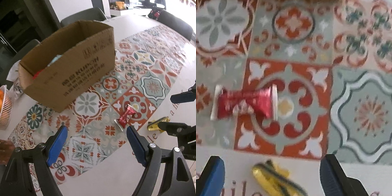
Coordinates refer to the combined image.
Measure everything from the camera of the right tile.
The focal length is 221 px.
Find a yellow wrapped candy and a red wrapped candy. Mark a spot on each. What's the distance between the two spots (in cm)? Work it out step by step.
Yellow wrapped candy: at (281, 188), depth: about 18.4 cm
Red wrapped candy: at (246, 102), depth: about 20.8 cm
Gap in the image plane: about 8.2 cm
Depth gap = 20.8 - 18.4 = 2.4 cm
Distance = sqrt(gap in the image plane^2 + depth gap^2) = sqrt(8.2^2 + 2.4^2) = 8.5 cm
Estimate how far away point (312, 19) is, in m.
0.241
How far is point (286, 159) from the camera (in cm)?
21.2
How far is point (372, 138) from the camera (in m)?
0.208
